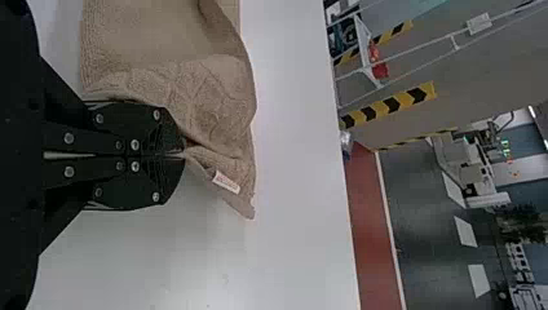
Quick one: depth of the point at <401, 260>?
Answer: Roughly 286.4 centimetres.
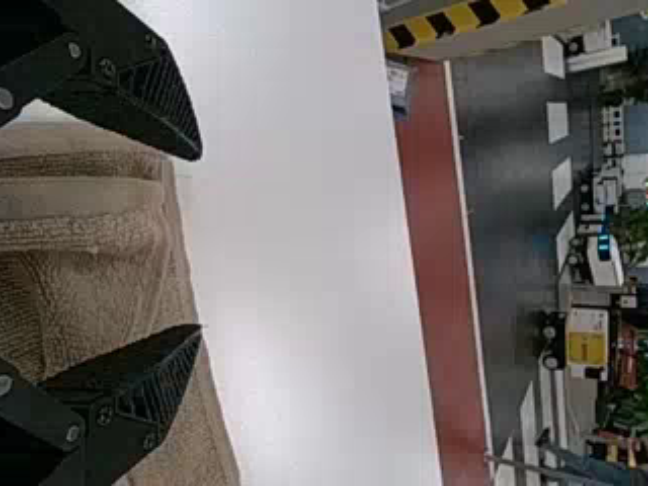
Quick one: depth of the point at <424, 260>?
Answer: Roughly 245.9 centimetres.
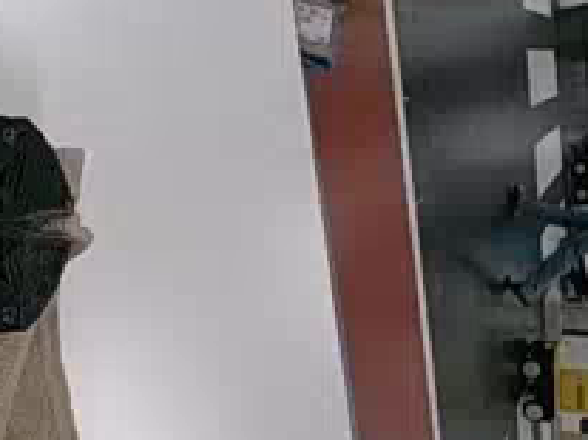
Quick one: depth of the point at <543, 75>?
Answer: Roughly 691.6 centimetres.
